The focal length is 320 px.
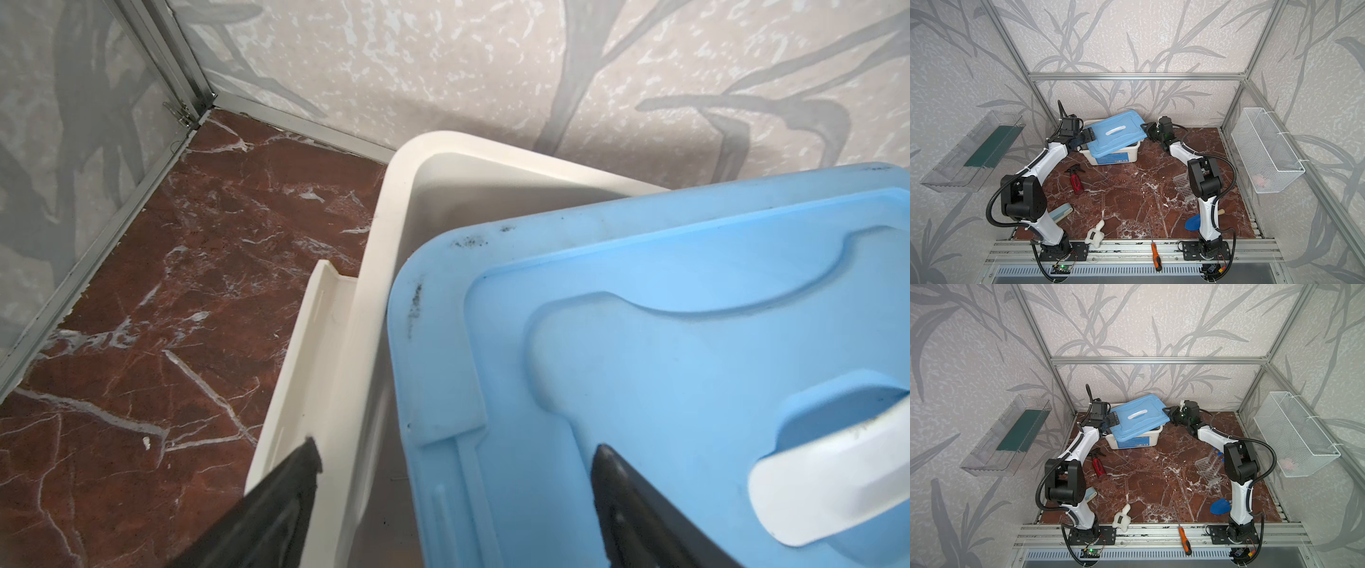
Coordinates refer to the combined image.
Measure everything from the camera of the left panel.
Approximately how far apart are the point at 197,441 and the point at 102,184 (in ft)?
0.863

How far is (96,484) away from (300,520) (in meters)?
0.253

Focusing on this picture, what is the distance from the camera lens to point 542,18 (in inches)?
9.76

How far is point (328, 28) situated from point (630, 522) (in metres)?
0.373

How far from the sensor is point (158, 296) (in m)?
0.267

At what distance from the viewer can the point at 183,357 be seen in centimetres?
25.5

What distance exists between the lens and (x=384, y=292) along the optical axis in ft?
0.434

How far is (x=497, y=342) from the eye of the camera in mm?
117

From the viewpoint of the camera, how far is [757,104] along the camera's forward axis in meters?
0.267

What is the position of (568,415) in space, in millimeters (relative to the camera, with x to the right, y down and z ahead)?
(41, 44, 114)

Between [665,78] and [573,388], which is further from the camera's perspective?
[665,78]

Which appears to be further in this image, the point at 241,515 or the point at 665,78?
the point at 665,78

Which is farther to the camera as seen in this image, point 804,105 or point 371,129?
point 371,129

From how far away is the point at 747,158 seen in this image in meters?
0.309

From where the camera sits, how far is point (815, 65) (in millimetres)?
238

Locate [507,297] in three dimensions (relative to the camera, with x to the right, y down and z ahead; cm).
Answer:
(2.1, 0.5, 12.3)

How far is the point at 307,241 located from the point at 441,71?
0.646ft

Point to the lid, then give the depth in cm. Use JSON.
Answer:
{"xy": [689, 320], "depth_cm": 13.5}
